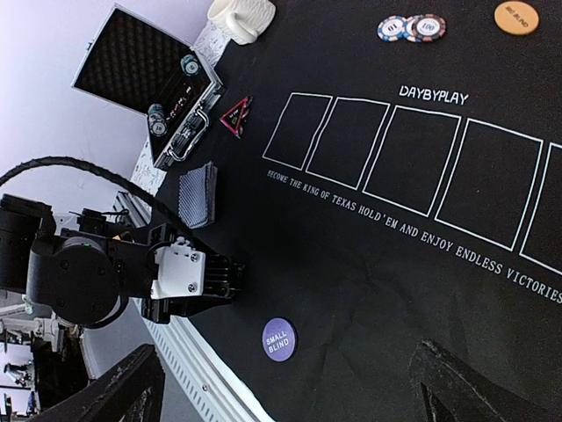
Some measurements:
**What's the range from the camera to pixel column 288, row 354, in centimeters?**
28.1 centimeters

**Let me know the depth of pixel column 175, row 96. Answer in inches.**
23.7 inches

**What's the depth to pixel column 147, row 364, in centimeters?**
8.6 centimeters

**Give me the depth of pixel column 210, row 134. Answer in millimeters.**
487 millimeters

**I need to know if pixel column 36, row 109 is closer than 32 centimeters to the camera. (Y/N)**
N

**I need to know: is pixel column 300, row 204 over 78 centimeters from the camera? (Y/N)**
N

